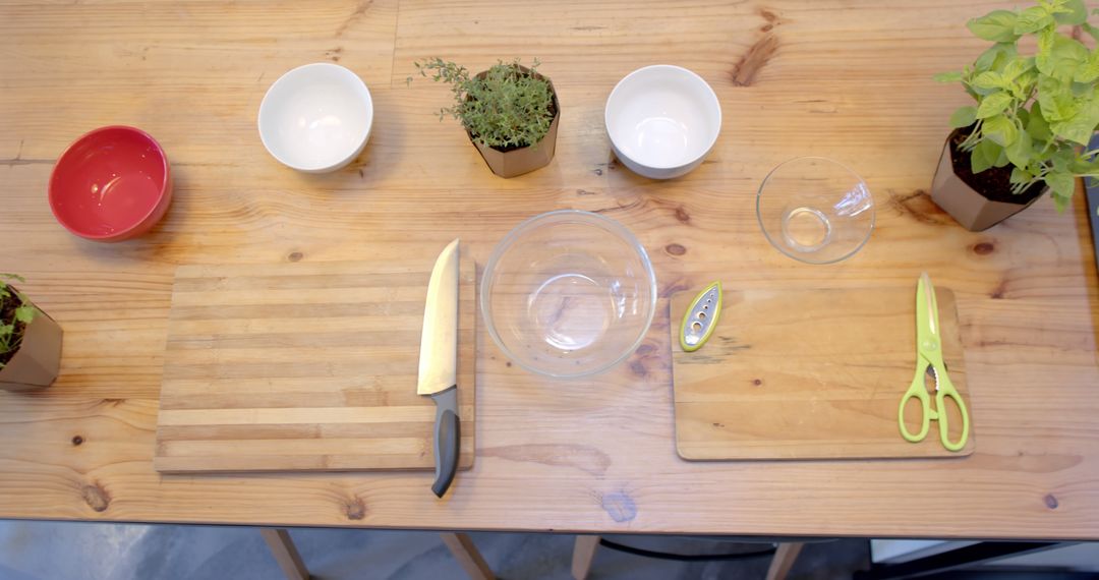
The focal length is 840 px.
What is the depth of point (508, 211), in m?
1.073
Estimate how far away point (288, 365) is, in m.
1.019
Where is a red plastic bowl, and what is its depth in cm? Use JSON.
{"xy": [111, 184], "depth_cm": 110.7}
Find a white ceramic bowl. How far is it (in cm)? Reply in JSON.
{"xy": [662, 121], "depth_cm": 108.5}
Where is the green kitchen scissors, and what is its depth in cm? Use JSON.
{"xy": [934, 369], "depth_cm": 98.1}
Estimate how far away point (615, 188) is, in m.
1.074
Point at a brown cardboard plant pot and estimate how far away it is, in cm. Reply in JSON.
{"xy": [522, 154], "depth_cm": 102.0}
